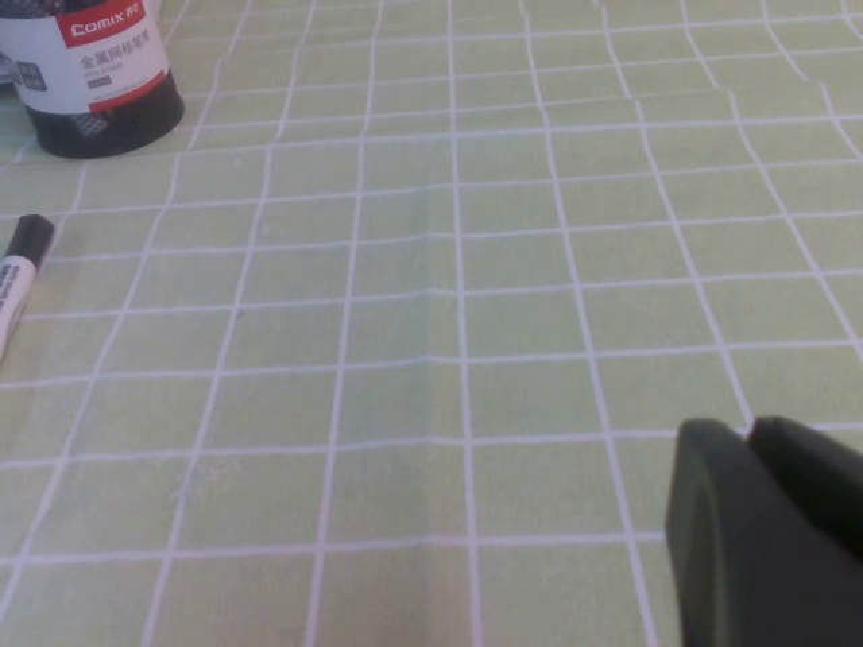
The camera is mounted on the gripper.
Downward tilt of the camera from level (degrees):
43
